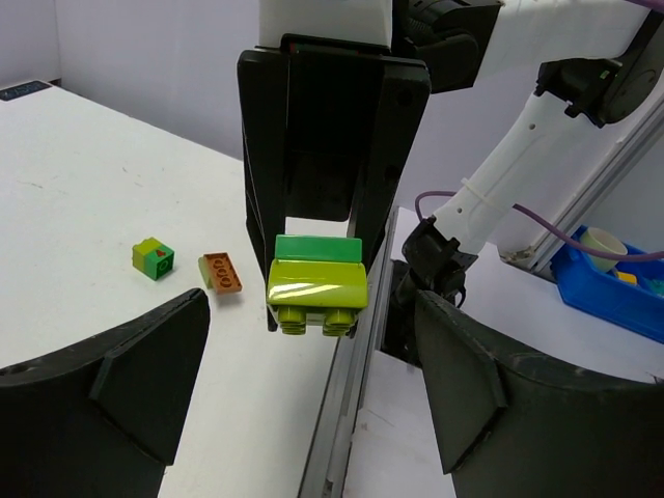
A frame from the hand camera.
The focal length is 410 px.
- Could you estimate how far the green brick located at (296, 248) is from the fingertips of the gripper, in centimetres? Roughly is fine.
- ~2 centimeters.
